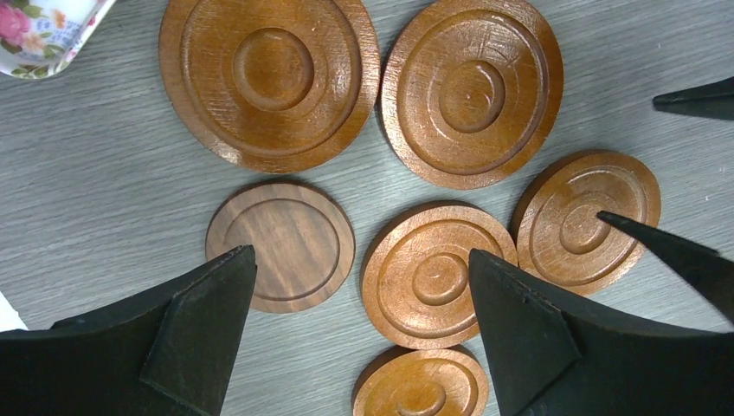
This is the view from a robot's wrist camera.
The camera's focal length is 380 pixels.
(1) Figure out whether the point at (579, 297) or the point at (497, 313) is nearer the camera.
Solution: the point at (579, 297)
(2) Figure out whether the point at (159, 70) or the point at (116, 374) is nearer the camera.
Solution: the point at (116, 374)
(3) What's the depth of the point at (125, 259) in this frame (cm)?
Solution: 22.3 centimetres
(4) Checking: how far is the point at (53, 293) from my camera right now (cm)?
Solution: 22.3 centimetres
